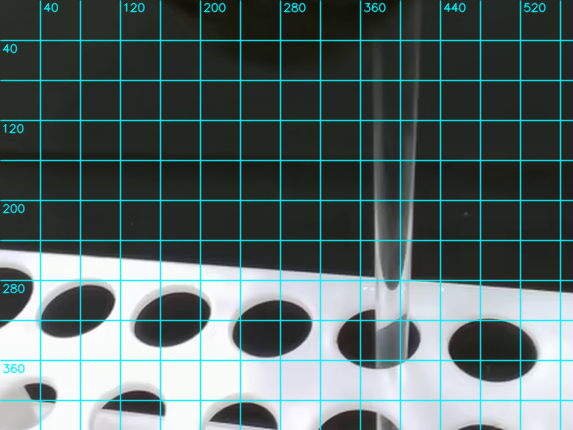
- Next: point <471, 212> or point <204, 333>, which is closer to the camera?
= point <204, 333>
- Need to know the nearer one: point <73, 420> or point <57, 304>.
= point <73, 420>
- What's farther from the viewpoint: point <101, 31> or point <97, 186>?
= point <101, 31>
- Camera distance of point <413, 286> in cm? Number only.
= 23.1
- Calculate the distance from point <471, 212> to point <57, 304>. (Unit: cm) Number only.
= 19.9
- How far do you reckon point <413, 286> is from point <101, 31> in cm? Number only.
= 38.1
